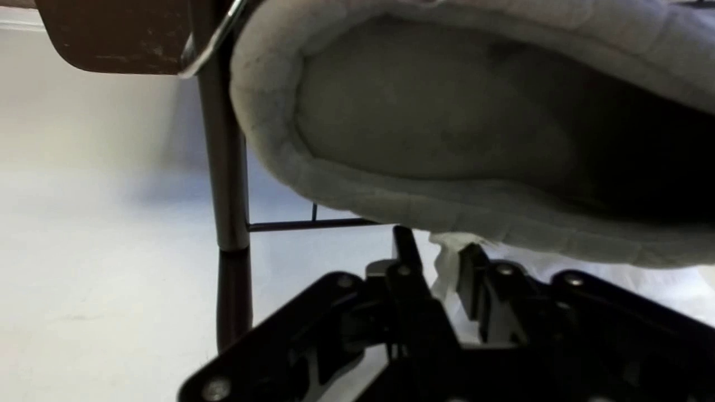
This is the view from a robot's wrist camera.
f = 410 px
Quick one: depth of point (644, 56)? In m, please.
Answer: 0.103 meters.
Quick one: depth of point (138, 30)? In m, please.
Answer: 0.401 meters.
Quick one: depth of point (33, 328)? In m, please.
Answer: 0.455 meters.
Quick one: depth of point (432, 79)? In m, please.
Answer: 0.123 meters.
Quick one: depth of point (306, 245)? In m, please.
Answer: 0.603 meters.
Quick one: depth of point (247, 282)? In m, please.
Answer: 0.182 meters.
